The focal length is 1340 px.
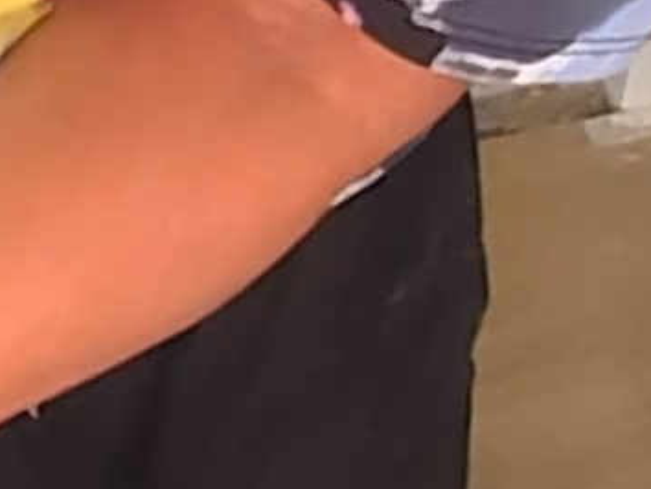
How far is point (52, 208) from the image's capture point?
0.312 meters

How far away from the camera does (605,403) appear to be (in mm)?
1381

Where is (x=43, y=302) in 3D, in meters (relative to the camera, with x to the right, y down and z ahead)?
(-0.063, 0.013, 0.314)

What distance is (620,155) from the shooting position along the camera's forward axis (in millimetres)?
1523

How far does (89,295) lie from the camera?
316 mm

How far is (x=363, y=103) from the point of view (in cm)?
30.9

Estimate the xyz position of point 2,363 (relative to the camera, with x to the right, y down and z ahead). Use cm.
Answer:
(-7.3, 2.7, 32.1)

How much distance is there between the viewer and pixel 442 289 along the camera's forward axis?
554mm

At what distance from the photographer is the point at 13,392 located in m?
0.331

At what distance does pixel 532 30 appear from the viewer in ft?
0.983

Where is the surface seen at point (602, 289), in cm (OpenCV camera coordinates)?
(30.3, 5.0, 145.9)

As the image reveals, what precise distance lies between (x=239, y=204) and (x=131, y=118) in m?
0.032

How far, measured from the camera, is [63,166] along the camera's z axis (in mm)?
312
